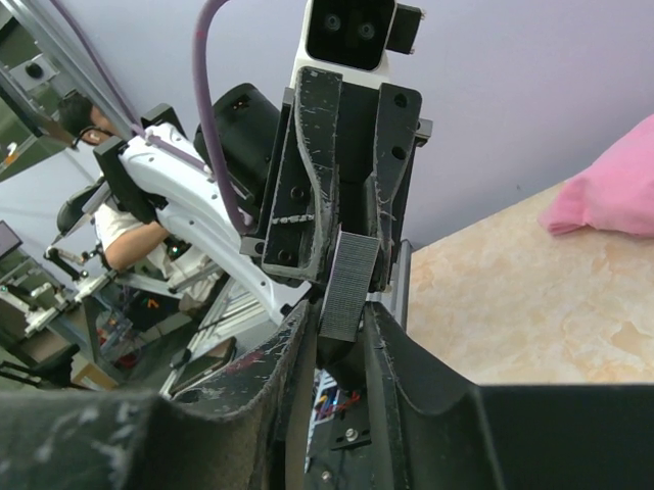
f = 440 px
Between the spot at pixel x=634, y=339 and the spot at pixel x=290, y=184, the greater distance from the camera belongs to the spot at pixel x=634, y=339.
From the lens, the spot at pixel x=39, y=323 is about 3.32 metres away.
The estimated distance from the spot at pixel x=133, y=317 to the spot at pixel x=290, y=184 is 3.71 metres.
The spot at pixel x=133, y=317 is more remote from the camera than the spot at pixel x=428, y=378 by 3.47 metres.
